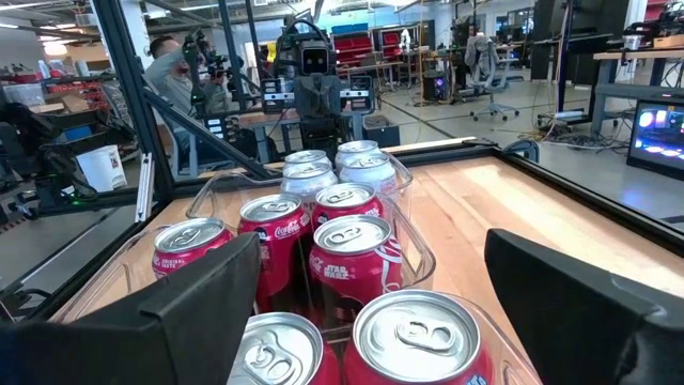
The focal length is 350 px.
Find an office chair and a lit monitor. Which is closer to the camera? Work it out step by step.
Office chair: at (494, 79), depth ≈ 471.5 cm
Lit monitor: at (654, 133), depth ≈ 286.5 cm
Depths: 286.5 < 471.5
Answer: lit monitor
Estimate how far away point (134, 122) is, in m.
0.719
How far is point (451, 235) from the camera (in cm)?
48.2
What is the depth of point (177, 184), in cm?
79.1
